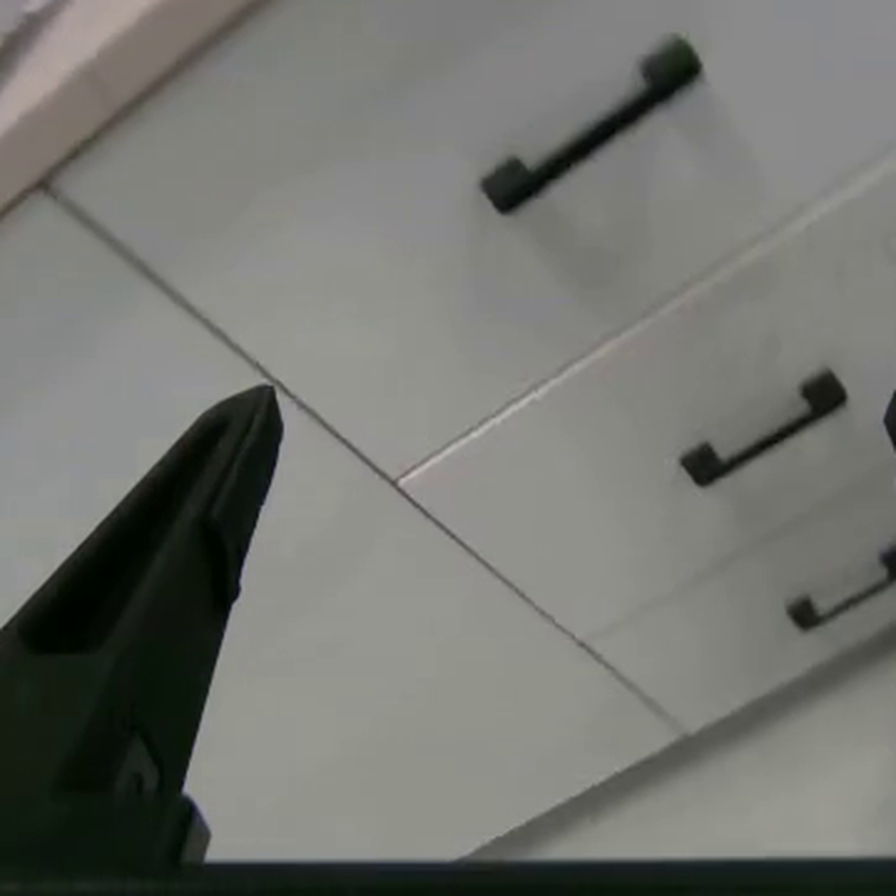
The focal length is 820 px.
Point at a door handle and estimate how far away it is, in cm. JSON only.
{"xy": [516, 182], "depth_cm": 34.3}
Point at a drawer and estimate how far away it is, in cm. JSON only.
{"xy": [887, 289], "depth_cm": 41.4}
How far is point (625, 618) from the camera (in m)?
0.526
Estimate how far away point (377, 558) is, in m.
0.464
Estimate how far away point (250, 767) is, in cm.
55.7
